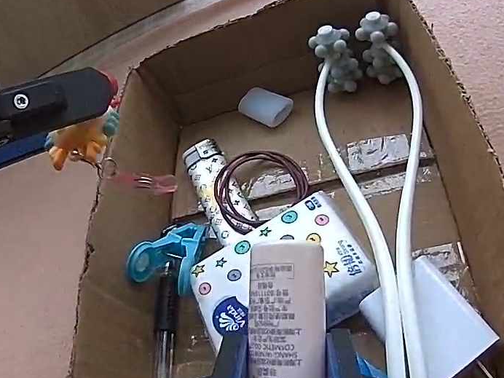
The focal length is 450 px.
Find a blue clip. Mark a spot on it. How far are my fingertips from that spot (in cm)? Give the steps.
Where the fingertips would meet: pixel (287, 350), depth ≈ 12.9 cm
Blue clip: pixel (159, 251), depth ≈ 21.3 cm
Forward = object depth − fingertip depth = 21.3 − 12.9 = 8.4 cm
Right of the fingertips ≈ -6.1 cm
Down from the fingertips ≈ -2.4 cm
Total distance = √(forward² + right² + down²) = √(8.4² + (-6.1)² + (-2.4)²) = 10.7 cm
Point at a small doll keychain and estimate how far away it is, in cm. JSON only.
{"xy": [76, 146], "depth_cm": 17.4}
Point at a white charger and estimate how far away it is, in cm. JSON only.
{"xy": [436, 320], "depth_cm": 15.1}
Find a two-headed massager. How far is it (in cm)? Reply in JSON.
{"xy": [330, 44], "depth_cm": 22.6}
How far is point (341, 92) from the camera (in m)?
0.261
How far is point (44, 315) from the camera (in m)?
0.265
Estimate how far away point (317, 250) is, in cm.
11.8
